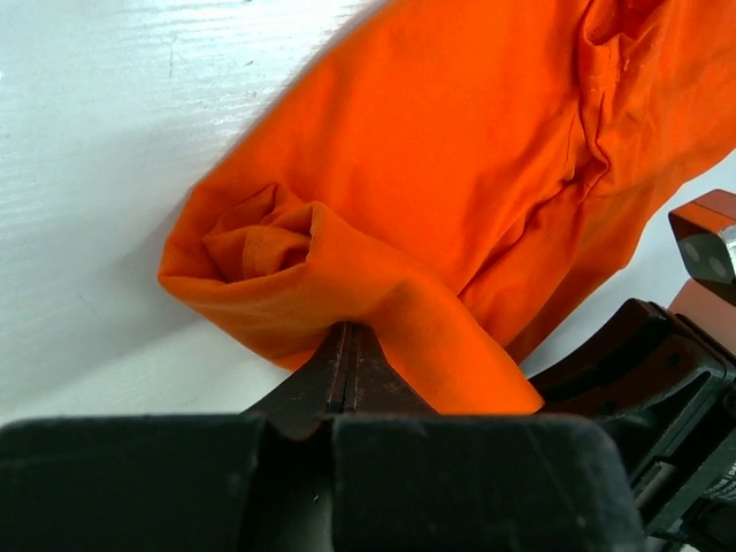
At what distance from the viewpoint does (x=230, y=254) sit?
0.137 meters

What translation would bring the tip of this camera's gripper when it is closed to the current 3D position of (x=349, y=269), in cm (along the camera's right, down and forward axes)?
(-0.1, -2.0, -1.8)

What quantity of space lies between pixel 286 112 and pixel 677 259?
0.346m

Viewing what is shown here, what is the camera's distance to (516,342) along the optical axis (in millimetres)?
257

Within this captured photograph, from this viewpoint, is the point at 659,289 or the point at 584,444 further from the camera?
the point at 659,289

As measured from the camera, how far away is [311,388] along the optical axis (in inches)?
3.56

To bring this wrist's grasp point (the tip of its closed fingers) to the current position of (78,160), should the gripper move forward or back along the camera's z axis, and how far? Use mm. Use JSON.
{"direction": "back", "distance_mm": 28}

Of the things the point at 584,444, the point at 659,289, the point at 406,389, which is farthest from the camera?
the point at 659,289

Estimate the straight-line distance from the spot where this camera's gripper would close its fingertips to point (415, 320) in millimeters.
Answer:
21

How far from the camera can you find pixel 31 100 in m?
0.112

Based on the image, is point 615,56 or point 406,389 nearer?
point 406,389

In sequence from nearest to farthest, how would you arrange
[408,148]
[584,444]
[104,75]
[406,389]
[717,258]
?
[584,444] → [406,389] → [104,75] → [408,148] → [717,258]

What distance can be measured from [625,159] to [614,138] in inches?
0.63

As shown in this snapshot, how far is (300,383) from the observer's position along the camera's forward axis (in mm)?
93

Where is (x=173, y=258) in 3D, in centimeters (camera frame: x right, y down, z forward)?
(-5.9, -0.7, 13.4)

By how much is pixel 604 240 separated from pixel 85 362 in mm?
249

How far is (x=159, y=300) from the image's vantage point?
14.8cm

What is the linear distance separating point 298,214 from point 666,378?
0.534 feet

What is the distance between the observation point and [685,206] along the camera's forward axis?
8.18 inches

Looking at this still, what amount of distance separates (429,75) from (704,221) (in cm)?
13.6

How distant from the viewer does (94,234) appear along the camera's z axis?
5.12 inches

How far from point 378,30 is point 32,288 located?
0.424ft

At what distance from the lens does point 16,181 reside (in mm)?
116

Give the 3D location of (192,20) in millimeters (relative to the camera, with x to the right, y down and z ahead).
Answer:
(-50, -73, 123)

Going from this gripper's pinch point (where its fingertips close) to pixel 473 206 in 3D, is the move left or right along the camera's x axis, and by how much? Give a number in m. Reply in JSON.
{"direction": "right", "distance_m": 0.050}

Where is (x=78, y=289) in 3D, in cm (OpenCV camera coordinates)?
(-8.8, 0.2, 13.3)

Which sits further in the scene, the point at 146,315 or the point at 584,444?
the point at 146,315
